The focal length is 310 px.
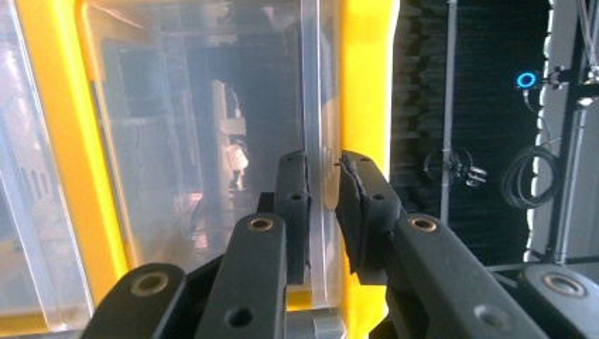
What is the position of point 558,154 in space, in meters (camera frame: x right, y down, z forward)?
(0.998, -0.056, 1.170)

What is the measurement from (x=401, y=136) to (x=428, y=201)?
472 mm

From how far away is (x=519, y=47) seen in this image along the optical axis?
1.968 meters

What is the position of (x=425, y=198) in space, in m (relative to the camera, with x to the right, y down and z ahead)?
(0.838, 0.192, 2.023)

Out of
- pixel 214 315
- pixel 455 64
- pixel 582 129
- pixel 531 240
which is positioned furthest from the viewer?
pixel 531 240

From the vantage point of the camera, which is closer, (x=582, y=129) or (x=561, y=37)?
(x=582, y=129)

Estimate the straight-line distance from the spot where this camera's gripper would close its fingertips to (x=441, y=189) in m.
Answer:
2.127

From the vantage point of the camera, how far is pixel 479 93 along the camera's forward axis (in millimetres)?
1960

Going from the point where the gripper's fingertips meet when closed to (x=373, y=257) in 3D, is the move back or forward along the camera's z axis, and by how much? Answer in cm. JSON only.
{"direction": "back", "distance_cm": 3.1}

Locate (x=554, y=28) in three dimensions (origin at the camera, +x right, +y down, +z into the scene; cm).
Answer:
(165.5, -91.0, 197.6)

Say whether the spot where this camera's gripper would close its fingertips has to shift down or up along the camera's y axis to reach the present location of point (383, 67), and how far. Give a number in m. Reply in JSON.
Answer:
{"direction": "up", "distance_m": 0.038}

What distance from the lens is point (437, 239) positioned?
2.66 inches

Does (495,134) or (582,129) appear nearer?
(582,129)

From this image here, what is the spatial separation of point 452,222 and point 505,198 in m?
0.940

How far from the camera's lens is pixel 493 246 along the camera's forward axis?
2149mm

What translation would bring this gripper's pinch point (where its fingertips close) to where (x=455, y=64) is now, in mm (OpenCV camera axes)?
(984, -673, 1822)

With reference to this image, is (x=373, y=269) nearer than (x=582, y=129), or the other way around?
(x=373, y=269)

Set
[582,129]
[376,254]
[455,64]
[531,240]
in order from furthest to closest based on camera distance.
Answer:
1. [531,240]
2. [455,64]
3. [582,129]
4. [376,254]

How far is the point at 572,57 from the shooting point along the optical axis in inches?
43.51

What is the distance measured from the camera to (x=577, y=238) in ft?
6.343

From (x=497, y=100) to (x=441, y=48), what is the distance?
1.660ft

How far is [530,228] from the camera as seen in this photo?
216.2 centimetres

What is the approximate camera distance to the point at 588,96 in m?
1.075

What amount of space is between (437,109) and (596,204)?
115.2 centimetres

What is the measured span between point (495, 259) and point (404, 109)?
49.90 inches

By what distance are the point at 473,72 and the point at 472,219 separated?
3.211ft

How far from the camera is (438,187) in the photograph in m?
2.016
